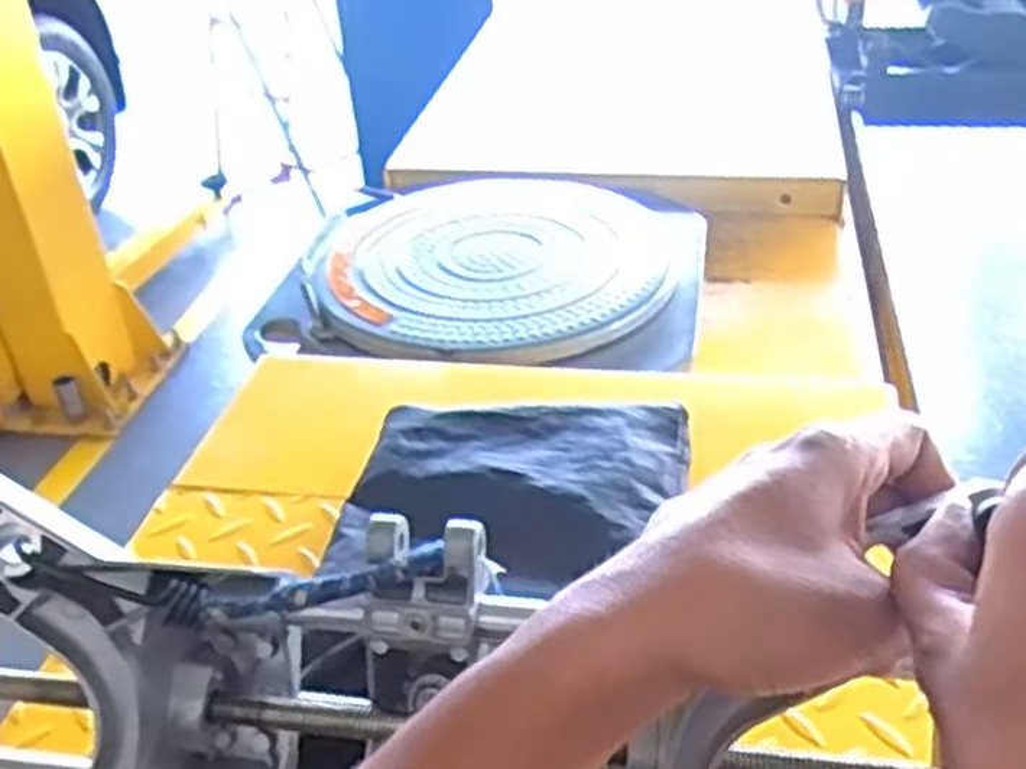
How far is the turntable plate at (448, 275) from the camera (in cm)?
100.4
